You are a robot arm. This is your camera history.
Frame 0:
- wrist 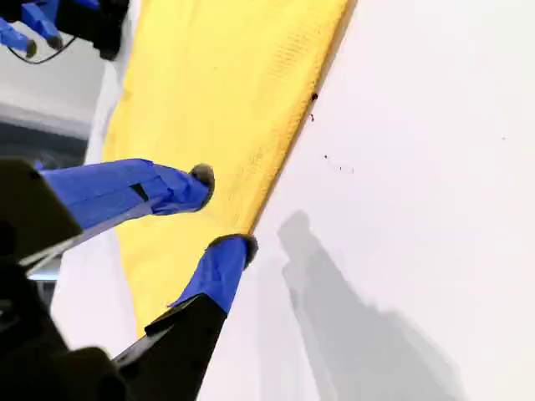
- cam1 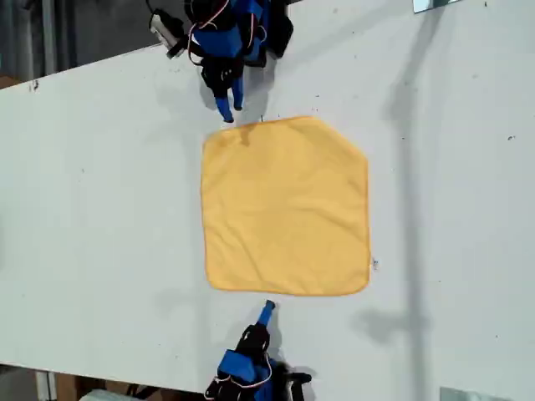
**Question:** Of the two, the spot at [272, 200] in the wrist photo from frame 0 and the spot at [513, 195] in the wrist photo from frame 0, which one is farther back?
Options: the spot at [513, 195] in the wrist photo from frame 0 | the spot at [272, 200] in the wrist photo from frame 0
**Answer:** the spot at [272, 200] in the wrist photo from frame 0

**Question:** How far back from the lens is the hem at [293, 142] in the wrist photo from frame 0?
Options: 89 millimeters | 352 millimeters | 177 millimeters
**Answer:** 177 millimeters

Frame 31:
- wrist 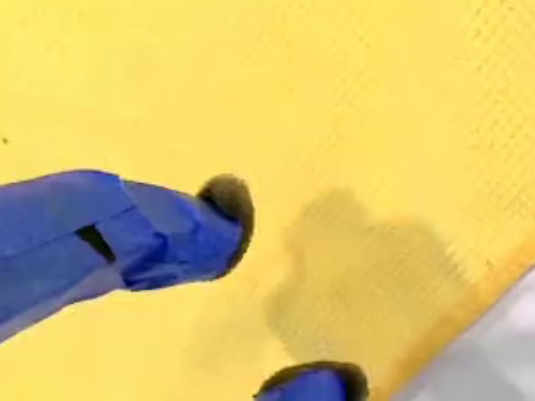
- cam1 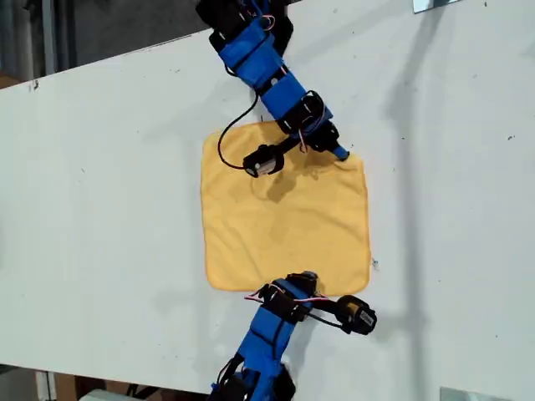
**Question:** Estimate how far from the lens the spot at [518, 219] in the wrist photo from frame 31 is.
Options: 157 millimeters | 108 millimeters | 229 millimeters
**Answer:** 157 millimeters

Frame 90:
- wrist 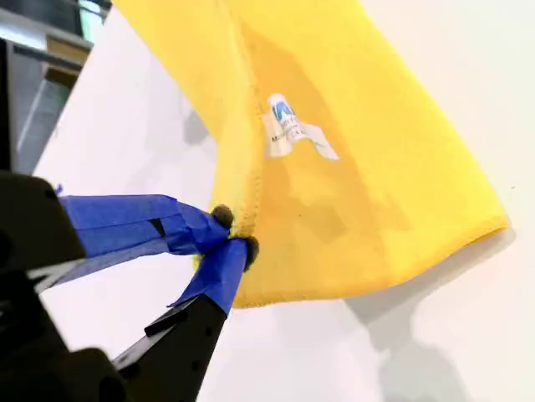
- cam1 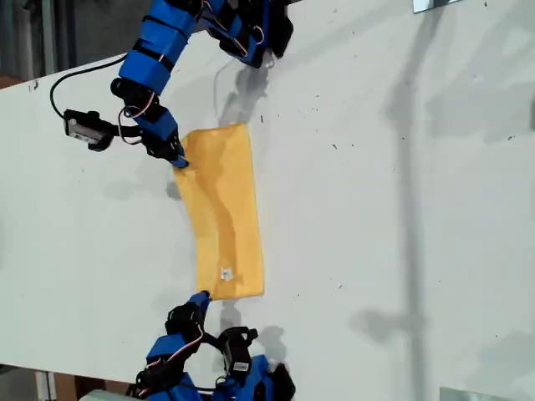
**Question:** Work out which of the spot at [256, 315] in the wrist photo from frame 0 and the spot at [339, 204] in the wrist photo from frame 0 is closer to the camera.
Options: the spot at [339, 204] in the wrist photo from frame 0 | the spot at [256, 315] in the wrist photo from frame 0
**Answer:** the spot at [339, 204] in the wrist photo from frame 0

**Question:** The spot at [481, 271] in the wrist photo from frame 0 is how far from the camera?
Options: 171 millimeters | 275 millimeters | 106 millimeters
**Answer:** 106 millimeters

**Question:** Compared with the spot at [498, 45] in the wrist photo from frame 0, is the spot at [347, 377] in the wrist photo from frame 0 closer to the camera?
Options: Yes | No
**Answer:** No

